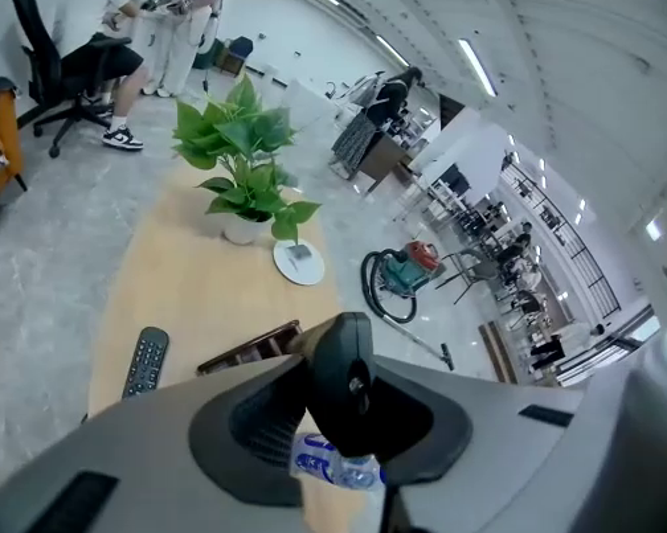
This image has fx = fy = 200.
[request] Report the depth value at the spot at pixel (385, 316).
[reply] 1.36 m
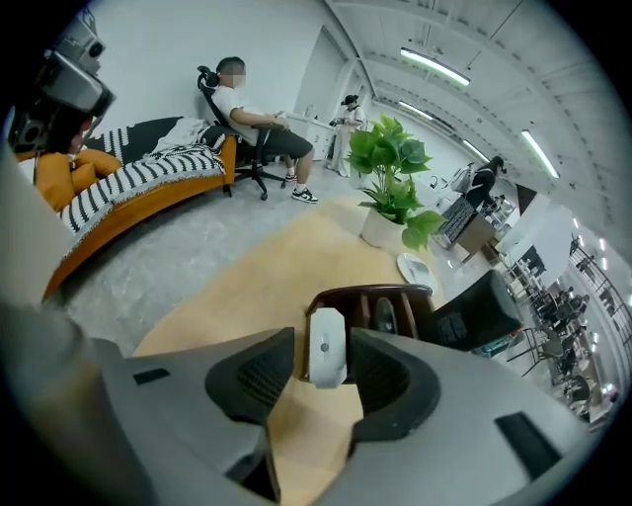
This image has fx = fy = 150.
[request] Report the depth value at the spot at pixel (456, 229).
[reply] 1.79 m
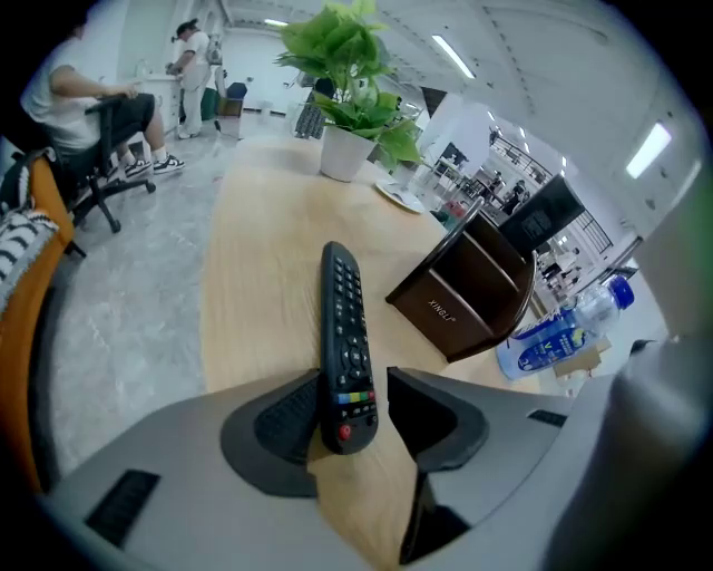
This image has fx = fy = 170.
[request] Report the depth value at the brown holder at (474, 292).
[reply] 0.16 m
